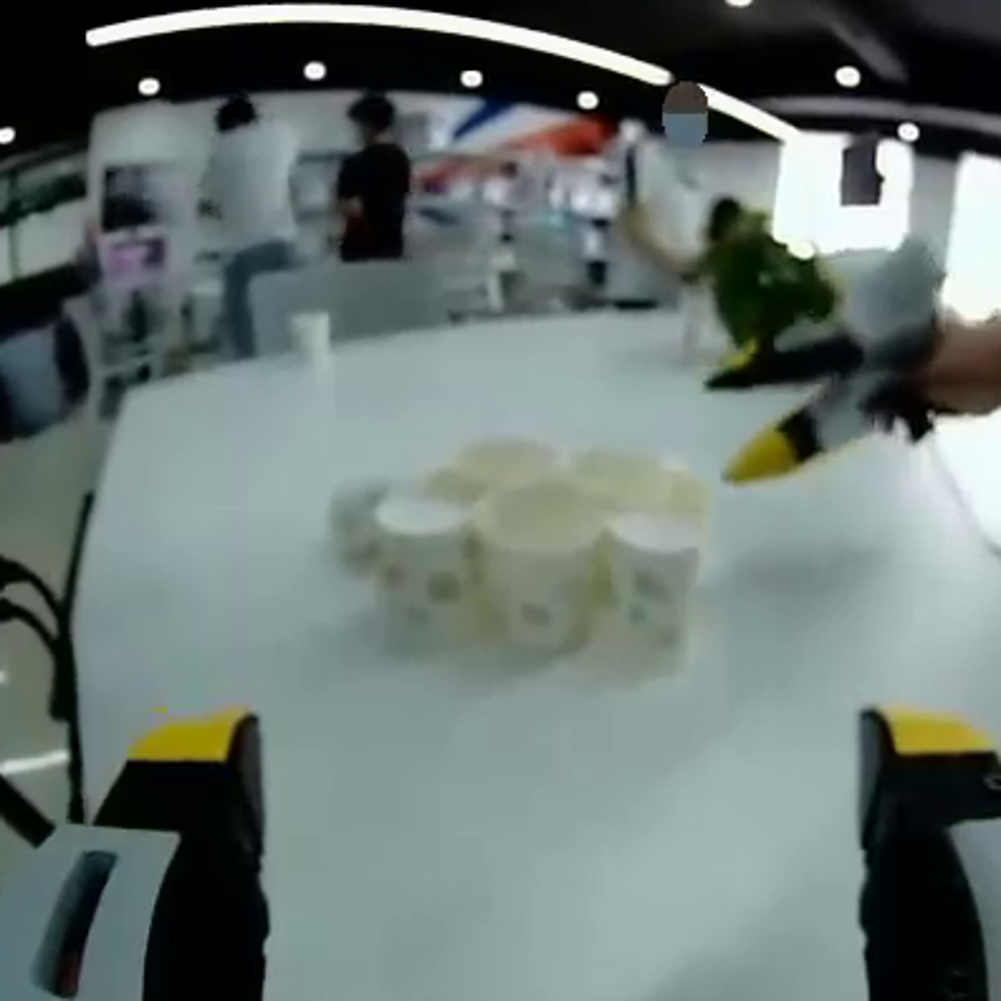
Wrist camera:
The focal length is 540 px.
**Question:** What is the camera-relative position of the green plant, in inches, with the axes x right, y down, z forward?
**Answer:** (14.9, -13.6, 32.2)

